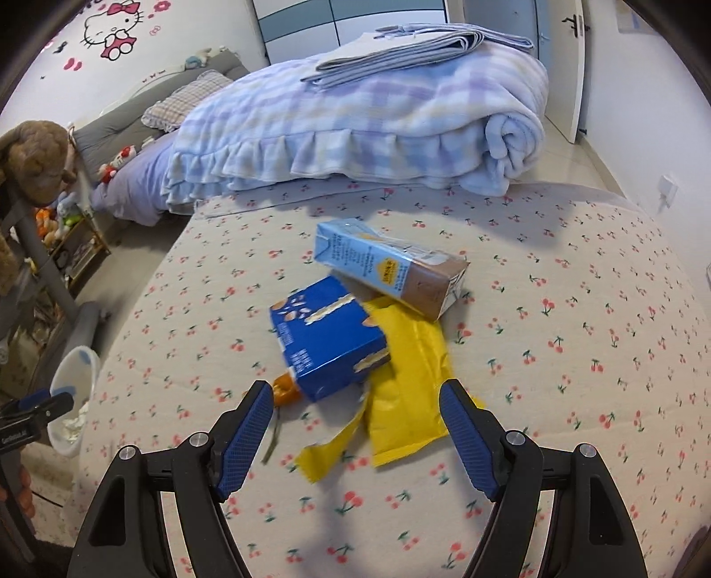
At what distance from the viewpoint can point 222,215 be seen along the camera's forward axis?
1.176ft

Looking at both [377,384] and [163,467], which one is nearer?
[163,467]

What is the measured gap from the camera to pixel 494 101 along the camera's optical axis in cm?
15.9

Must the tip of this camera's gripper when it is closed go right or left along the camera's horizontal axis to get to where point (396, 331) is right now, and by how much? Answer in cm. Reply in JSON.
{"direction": "right", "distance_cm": 2.6}

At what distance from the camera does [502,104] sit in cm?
15.7

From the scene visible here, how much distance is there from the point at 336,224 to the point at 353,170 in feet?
0.299

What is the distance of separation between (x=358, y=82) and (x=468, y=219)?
0.203m

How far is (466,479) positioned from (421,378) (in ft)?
0.244

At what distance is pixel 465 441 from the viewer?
0.082 m

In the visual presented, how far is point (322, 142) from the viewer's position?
0.851ft

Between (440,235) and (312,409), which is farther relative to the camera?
(440,235)

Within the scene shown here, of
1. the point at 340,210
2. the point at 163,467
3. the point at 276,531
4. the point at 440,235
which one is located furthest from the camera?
the point at 340,210

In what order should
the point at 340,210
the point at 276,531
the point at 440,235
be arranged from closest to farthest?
the point at 276,531
the point at 440,235
the point at 340,210

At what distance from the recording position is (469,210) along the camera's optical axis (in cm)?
27.5

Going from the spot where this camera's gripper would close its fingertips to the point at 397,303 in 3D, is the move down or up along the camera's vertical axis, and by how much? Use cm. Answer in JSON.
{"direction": "up", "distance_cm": 4.4}

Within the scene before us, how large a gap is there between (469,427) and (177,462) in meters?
0.094

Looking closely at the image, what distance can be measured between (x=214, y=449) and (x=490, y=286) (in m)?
0.226

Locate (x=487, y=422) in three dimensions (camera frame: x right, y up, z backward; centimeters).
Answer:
(4.3, -3.7, -7.9)

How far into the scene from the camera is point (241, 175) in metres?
0.316

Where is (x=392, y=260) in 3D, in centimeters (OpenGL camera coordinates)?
(2.4, 3.6, -18.6)

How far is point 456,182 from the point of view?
0.273 metres

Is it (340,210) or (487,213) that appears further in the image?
(340,210)

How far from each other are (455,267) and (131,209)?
1.301 m

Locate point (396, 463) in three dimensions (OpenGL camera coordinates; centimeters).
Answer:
(2.5, -9.5, -15.4)

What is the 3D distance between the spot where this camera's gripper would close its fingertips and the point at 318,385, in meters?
0.032

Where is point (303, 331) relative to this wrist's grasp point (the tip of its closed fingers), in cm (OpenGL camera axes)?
(-3.6, 2.4, -4.5)

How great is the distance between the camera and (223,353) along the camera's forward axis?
0.726 feet
